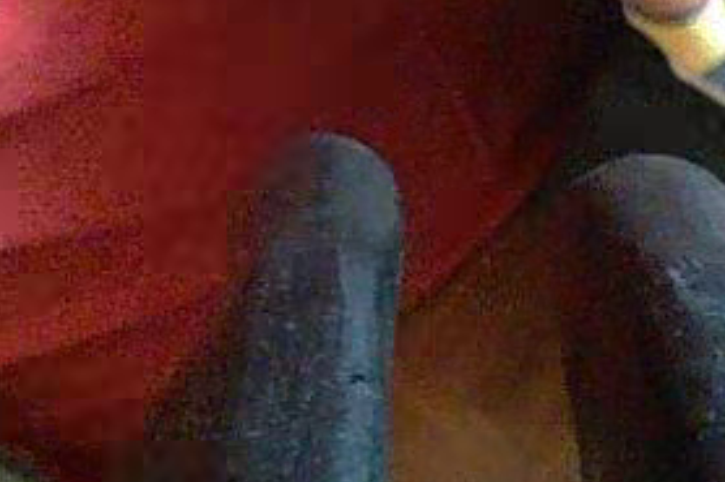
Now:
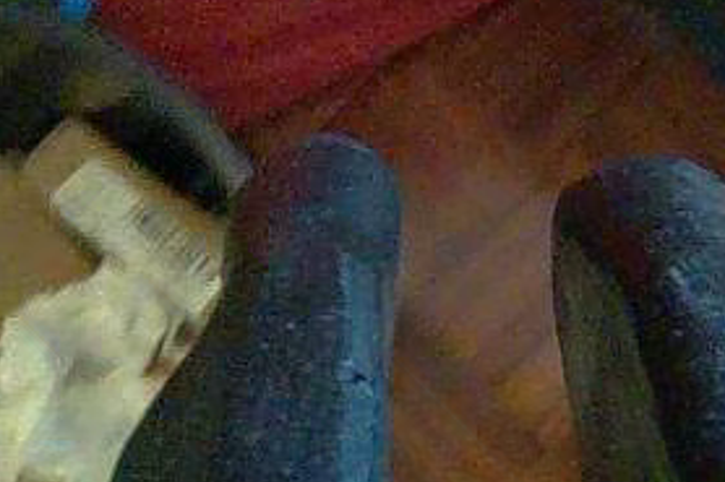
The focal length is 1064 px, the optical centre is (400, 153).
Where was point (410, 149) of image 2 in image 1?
hidden
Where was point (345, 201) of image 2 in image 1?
on the gripper
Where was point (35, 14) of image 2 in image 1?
out of view
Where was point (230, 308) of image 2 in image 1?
on the gripper
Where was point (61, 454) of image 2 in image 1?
out of view
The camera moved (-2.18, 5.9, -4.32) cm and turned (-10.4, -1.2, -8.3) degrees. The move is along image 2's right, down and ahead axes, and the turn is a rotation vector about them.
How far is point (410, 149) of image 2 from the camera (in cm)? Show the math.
In image 1: hidden, so can't triangulate
Depth ≈ 67.1 cm
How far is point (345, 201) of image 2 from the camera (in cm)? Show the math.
In image 1: it moves with the camera, so can't triangulate
Depth ≈ 8.9 cm
